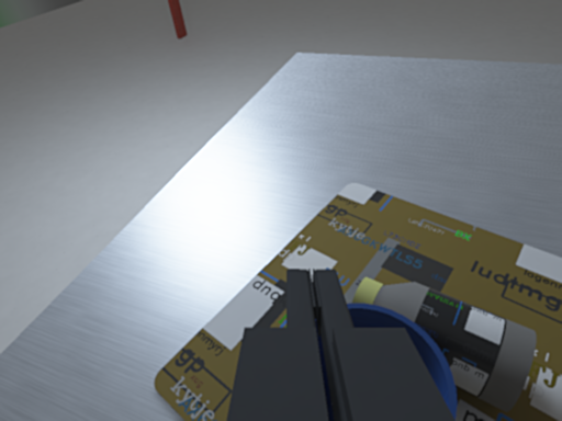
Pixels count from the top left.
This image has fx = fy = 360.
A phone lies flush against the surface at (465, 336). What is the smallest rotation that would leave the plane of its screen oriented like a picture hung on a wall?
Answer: About 68 deg.
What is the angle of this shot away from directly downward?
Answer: About 49 deg.
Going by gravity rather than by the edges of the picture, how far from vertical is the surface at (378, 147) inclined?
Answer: About 90 deg.
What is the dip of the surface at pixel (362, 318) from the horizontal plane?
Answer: About 82 deg.
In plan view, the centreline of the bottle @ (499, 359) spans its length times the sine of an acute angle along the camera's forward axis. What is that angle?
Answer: About 34 deg.
